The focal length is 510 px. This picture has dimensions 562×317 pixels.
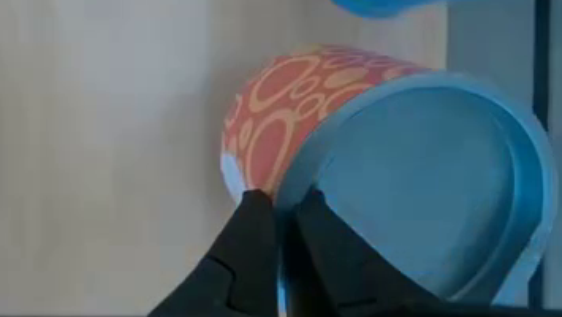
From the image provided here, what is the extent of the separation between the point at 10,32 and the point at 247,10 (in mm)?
81

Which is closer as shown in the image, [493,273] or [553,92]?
[493,273]

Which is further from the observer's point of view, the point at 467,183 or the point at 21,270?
the point at 21,270

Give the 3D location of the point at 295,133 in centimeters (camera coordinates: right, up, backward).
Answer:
(0.3, 0.5, -10.7)

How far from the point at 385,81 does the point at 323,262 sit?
45mm

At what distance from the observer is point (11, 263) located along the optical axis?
152 millimetres

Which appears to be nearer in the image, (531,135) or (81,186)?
(531,135)

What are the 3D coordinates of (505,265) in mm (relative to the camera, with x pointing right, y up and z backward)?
(54, -26, -135)

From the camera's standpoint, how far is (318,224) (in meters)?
0.090

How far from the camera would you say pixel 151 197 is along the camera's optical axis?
0.172 metres

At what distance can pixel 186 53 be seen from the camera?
0.570ft

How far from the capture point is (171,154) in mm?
175

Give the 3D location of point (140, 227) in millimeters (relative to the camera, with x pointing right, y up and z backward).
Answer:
(-48, -23, -171)

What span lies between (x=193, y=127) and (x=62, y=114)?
0.045 m

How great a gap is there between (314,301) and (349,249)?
1.1 centimetres

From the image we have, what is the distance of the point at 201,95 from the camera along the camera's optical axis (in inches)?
7.02

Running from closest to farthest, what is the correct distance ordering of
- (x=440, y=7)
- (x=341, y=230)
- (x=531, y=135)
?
(x=341, y=230)
(x=531, y=135)
(x=440, y=7)

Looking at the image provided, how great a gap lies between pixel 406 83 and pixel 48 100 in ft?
0.354

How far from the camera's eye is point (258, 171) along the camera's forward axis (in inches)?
4.36

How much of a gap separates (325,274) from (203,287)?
0.017 meters

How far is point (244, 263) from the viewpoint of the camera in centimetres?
7.3

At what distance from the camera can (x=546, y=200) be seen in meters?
0.130

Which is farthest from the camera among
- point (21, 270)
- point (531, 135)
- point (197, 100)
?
point (197, 100)
